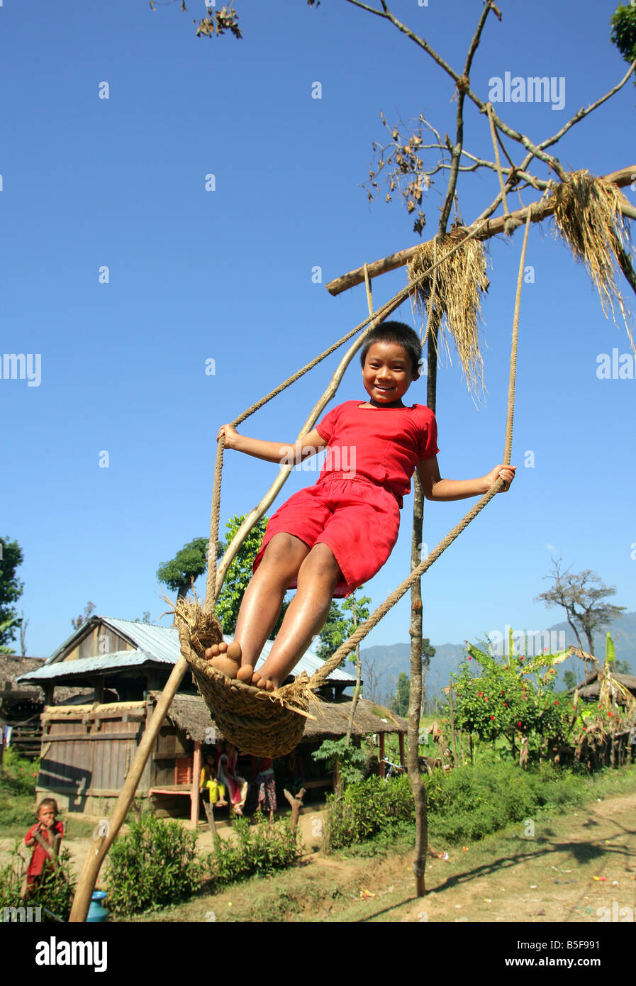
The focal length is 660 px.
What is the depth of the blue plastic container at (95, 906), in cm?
736.3
